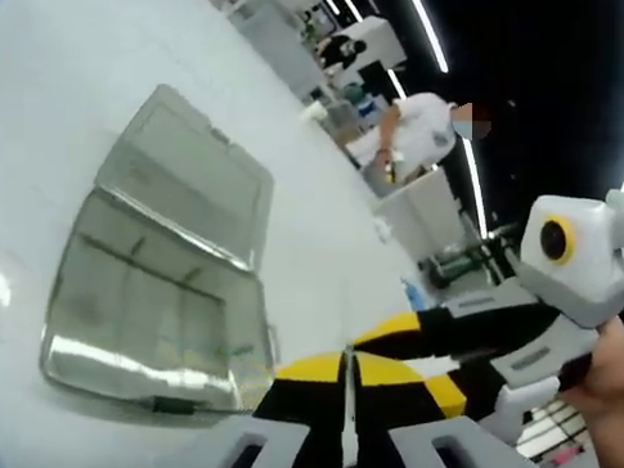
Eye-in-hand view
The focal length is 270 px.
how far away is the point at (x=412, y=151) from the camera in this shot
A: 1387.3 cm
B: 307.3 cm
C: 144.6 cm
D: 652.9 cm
C: 144.6 cm
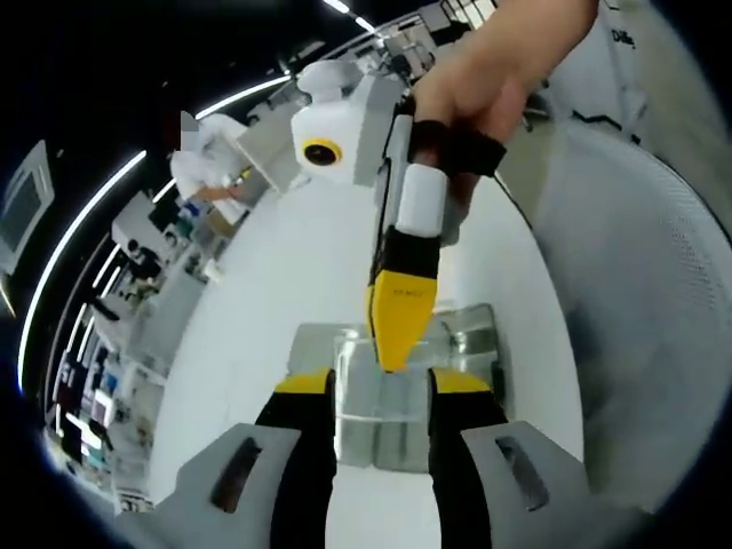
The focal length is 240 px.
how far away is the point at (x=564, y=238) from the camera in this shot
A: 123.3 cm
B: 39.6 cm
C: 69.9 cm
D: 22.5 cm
D: 22.5 cm
